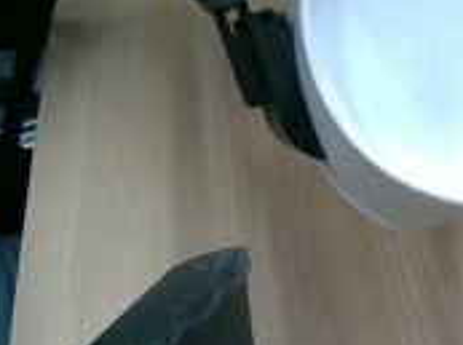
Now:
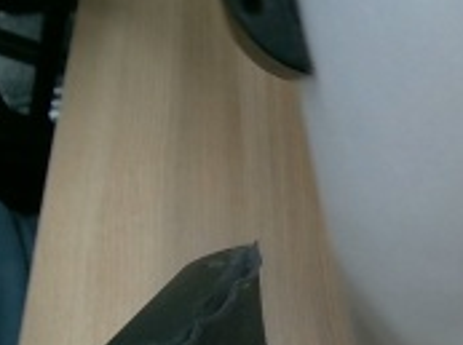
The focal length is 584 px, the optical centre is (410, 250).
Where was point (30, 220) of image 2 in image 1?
[9, 238]
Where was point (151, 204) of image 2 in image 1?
[126, 213]
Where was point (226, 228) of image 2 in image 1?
[195, 230]
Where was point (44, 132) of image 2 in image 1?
[18, 159]
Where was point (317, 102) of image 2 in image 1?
moved
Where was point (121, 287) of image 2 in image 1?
[103, 285]
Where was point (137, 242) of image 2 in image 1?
[116, 245]
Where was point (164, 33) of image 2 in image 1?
[131, 64]
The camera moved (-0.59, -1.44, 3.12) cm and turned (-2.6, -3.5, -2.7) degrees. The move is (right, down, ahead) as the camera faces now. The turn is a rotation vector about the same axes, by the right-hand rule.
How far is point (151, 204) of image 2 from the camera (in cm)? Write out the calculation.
Match in image 1: (126, 213)
Lens distortion: small
Corrected for the turn = (126, 213) rotated by (2.6, 3.5, 2.7) degrees = (170, 175)
Shift in y = 175 - 204 = -29 px
Pixels from centre = 175 - 250 = -75 px
Depth = (focal length * move down - pixels from centre * move ahead) / shift = (584 * (-1.44) - (-75) * 3.12) / (-29) = (-840.96 - (-234)) / (-29) = -606.96 / (-29) = 20.9 cm
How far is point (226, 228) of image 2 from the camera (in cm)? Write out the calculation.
Match in image 1: (195, 230)
Lens distortion: small
Corrected for the turn = (195, 230) rotated by (2.6, 3.5, 2.7) degrees = (236, 195)
Shift in y = 195 - 228 = -33 px
Pixels from centre = 195 - 250 = -55 px
Depth = (focal length * move down - pixels from centre * move ahead) / shift = (584 * (-1.44) - (-55) * 3.12) / (-33) = (-840.96 - (-171.6)) / (-33) = -669.36 / (-33) = 20.3 cm
